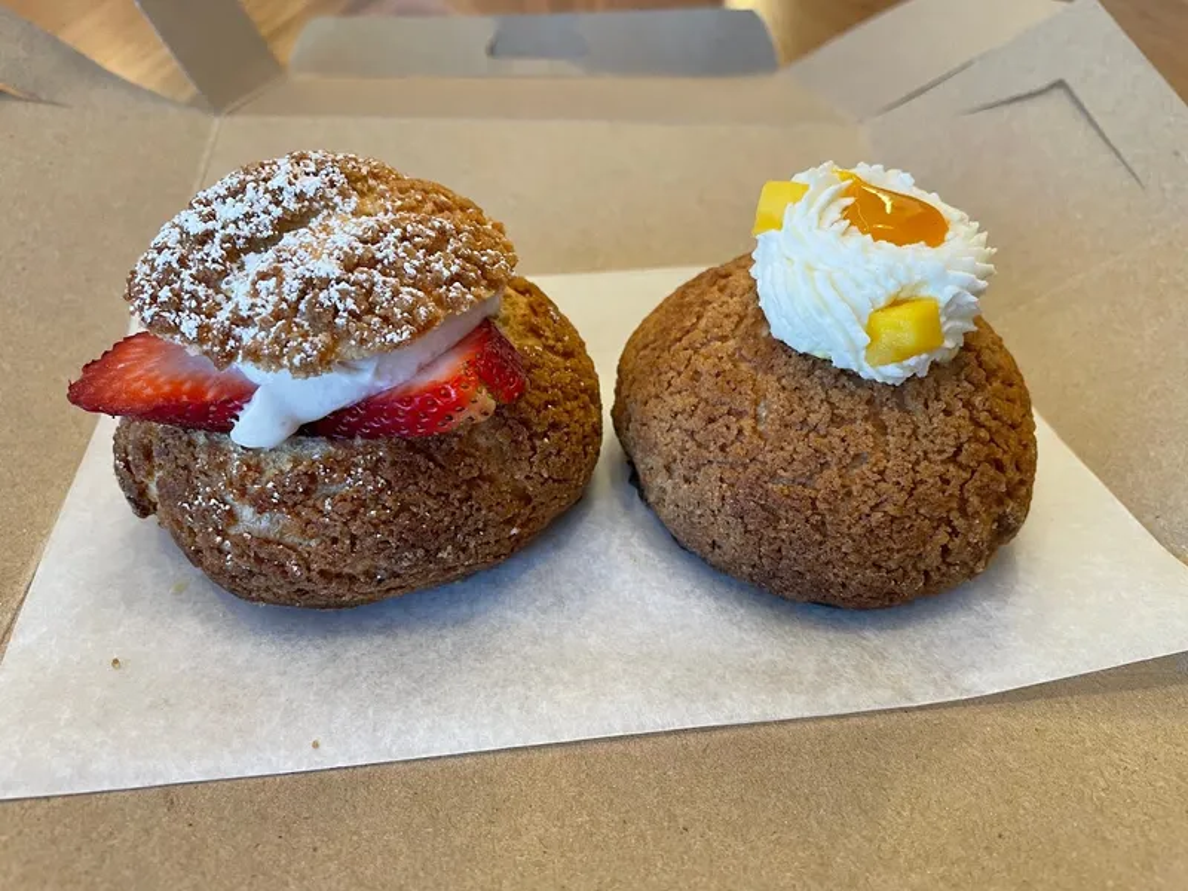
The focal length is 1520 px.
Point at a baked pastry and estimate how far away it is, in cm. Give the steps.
Pixel: (342, 388)
Edges: (119, 343), (596, 450)
Size in the image = √((596 - 119)² + (450 - 343)²) = 489 px
Real size ≈ 7.8 cm
Depth = focal length × real size / size in the image = 1520 × 7.8 / 489 = 24.2 cm
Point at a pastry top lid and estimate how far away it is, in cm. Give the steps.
Pixel: (317, 265)
Edges: (129, 285), (510, 244)
Size in the image = √((510 - 129)² + (285 - 244)²) = 383 px
Real size ≈ 6.0 cm
Depth = focal length × real size / size in the image = 1520 × 6.0 / 383 = 23.8 cm
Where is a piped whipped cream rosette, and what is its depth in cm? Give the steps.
Pixel: (867, 269)
Edges: (758, 216), (971, 320)
Size in the image = √((971 - 758)² + (320 - 216)²) = 237 px
Real size ≈ 3.9 cm
Depth = focal length × real size / size in the image = 1520 × 3.9 / 237 = 25.0 cm
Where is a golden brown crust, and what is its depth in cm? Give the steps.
Pixel: (377, 484)
Edges: (141, 516), (600, 431)
Size in the image = √((600 - 141)² + (516 - 431)²) = 467 px
Real size ≈ 7.7 cm
Depth = focal length × real size / size in the image = 1520 × 7.7 / 467 = 25.1 cm
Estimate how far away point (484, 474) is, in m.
0.251
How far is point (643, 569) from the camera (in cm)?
26.8
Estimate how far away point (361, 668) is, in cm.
25.1
